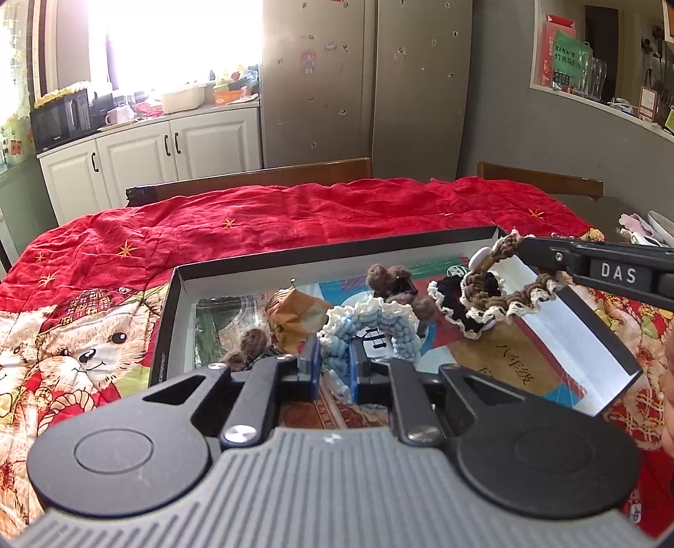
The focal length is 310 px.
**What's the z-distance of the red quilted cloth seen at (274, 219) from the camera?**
36.5 centimetres.

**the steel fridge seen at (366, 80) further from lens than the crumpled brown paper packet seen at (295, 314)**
Yep.

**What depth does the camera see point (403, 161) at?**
131.6 centimetres.

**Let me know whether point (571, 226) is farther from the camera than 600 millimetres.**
Nope.

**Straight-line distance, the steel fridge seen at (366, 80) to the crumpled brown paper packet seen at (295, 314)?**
119.1 centimetres.

